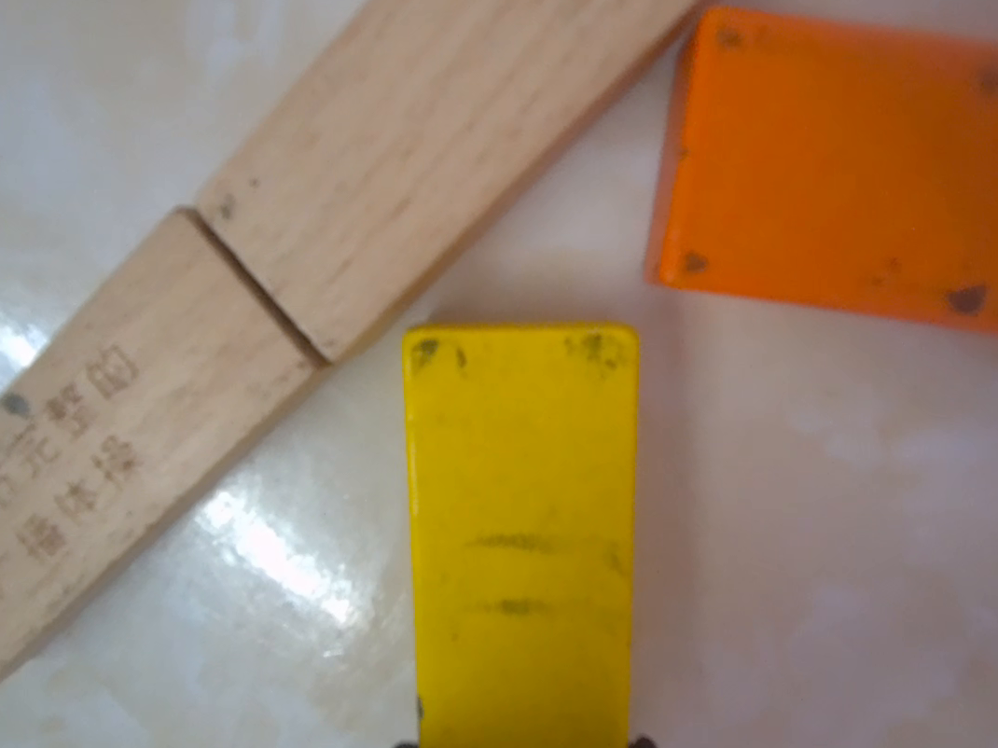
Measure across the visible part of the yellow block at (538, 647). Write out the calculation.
Actual size ≈ 2.9 cm
Opposite edges: (414, 647), (630, 647)
Size in the image = 630 - 414 = 216 px
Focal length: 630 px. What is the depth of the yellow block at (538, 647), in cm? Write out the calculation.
Depth = focal length × actual size / size in the image = 630 × 2.9 / 216 = 8.5 cm
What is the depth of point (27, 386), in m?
0.080
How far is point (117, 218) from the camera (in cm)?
9.0
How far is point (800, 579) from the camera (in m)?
0.097
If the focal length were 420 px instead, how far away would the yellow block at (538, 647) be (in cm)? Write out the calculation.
Depth = focal length × actual size / size in the image = 420 × 2.9 / 216 = 5.6 cm
